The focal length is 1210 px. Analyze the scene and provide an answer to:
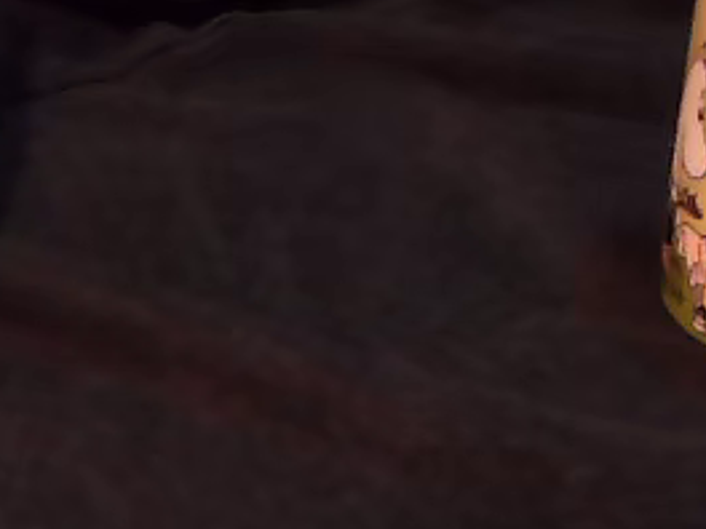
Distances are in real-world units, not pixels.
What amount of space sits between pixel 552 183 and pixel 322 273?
0.088 metres

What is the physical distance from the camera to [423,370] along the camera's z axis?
273mm

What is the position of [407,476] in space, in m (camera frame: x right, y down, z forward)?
(0.011, 0.042, 0.240)

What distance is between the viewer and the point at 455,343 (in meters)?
0.286

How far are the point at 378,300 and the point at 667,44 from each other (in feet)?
0.762

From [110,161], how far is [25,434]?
0.144 meters

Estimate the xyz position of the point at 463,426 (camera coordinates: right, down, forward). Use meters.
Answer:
(0.023, 0.034, 0.255)

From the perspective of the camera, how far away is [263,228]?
0.338m

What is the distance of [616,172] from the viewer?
1.229ft

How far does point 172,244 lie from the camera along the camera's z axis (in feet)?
1.078

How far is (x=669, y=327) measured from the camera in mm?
294

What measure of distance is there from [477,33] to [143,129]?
0.507ft

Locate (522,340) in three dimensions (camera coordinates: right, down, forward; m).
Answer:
(0.039, 0.018, 0.288)

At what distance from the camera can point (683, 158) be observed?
28.8 centimetres

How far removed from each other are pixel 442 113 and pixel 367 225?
8.9 centimetres

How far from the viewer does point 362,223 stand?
0.343 metres

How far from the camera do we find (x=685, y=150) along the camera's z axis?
0.286 meters
